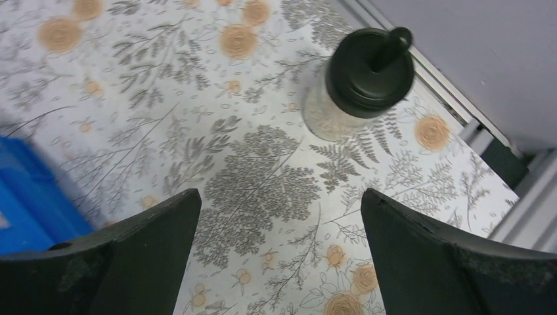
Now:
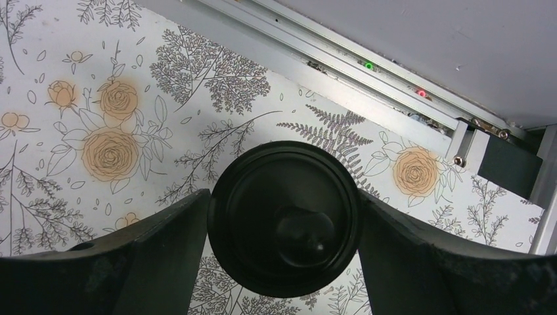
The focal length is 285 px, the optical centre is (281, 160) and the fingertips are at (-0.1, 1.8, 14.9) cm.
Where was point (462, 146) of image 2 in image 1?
[471, 136]
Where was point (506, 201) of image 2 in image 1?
[492, 180]
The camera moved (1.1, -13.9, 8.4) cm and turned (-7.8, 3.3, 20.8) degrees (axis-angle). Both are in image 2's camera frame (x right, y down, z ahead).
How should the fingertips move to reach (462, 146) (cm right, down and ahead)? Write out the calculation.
Match in image 1: (471, 136)
Lens distortion: small
With the camera's turn undone = (471, 136) rotated by (7.8, -3.3, -20.8) degrees = (427, 35)
Parallax in y = 35 − 146 = -111 px
Pixels from centre = 35 − 160 = -125 px
Depth = (focal length × move down − pixels from centre × move ahead) / parallax = (285 × (-13.9) − (-125) × 8.4) / (-111) = (-3961.5 − (-1050)) / (-111) = -2911.5 / (-111) = 26.2 cm
Right of the camera ≈ 16.9 cm
Down from the camera ≈ -1.3 cm
Offset = (right, down, depth) − fingertips = (16.9, -1.3, 26.2) − (-0.1, 1.8, 14.9) = (17.0, -3.1, 11.3) cm
Would closing now pinch that exact spot? no
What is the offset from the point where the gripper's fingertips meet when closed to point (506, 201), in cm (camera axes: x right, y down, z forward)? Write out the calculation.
Match in image 1: (492, 180)
Lens distortion: small
With the camera's turn undone = (492, 180) rotated by (7.8, -3.3, -20.8) degrees = (458, 70)
Parallax in y = 70 − 201 = -131 px
Pixels from centre = 70 − 160 = -90 px
Depth = (focal length × move down − pixels from centre × move ahead) / parallax = (285 × (-13.9) − (-90) × 8.4) / (-131) = (-3961.5 − (-756)) / (-131) = -3205.5 / (-131) = 24.5 cm
Right of the camera ≈ 19.7 cm
Down from the camera ≈ 3.6 cm
Offset = (right, down, depth) − fingertips = (19.7, 3.6, 24.5) − (-0.1, 1.8, 14.9) = (19.8, 1.8, 9.6) cm
Would closing now pinch that exact spot? no
